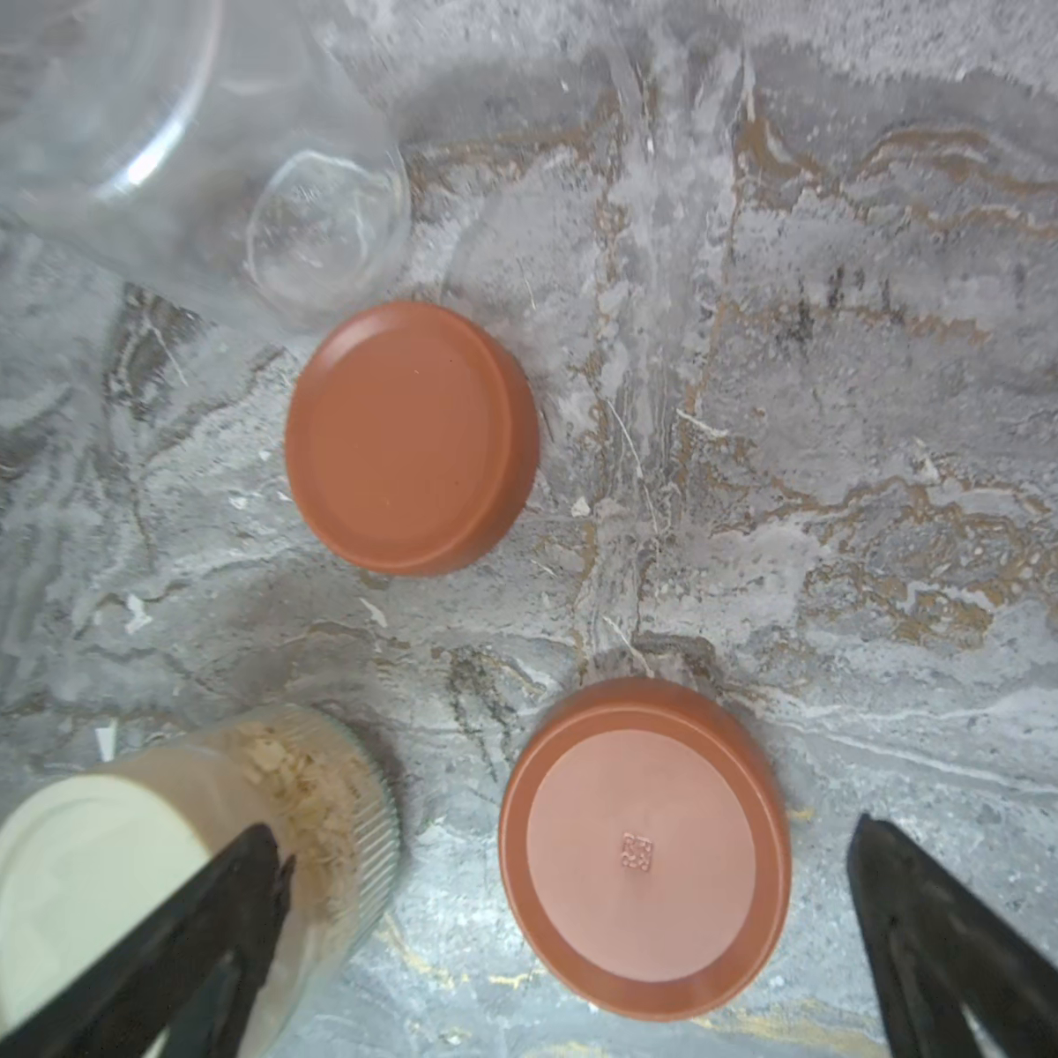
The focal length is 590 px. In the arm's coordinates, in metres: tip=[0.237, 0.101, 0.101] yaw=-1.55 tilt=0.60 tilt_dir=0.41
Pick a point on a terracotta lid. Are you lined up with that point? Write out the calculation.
Terracotta lid: pixel (640, 835)
Where the gripper would land if lowered vertically: (643, 739)
Offset right in the image ≈ -0.001 m
Offset up in the image ≈ -0.025 m
Image right, in the arm's axes = (cos(yaw), sin(yaw)) = (cos(-1.55), sin(-1.55)) = (0.021, -1.000)
Image up, in the arm's axes = (-sin(yaw), cos(yaw)) = (1.000, 0.021)
Move = offset right × image right + offset up × image up = -0.001 × (0.021, -1.000) + (-0.025) × (1.000, 0.021) = (-0.025, 0.000) m
New position = tip + move = (0.237, 0.101) + (-0.025, 0.000) = (0.212, 0.101) m
Length of the move = √((-0.025)² + 0.000²) = 0.025 m
Lined up (within 0.02 m)? 0.025 ≥ 0.02, so no
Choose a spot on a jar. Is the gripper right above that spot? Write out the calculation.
Jar: pixel (170, 134)
Where the gripper would land if lowered vertically: (643, 739)
Offset right in the image ≈ -0.091 m
Offset up in the image ≈ 0.130 m
Image right, in the arm's axes = (cos(yaw), sin(yaw)) = (cos(-1.55), sin(-1.55)) = (0.021, -1.000)
Image up, in the arm's axes = (-sin(yaw), cos(yaw)) = (1.000, 0.021)
Move = offset right × image right + offset up × image up = -0.091 × (0.021, -1.000) + 0.130 × (1.000, 0.021) = (0.128, 0.094) m
New position = tip + move = (0.237, 0.101) + (0.128, 0.094) = (0.365, 0.195) m
Length of the move = √(0.128² + 0.094²) = 0.159 m
Lined up (within 0.02 m)? 0.159 ≥ 0.02, so no
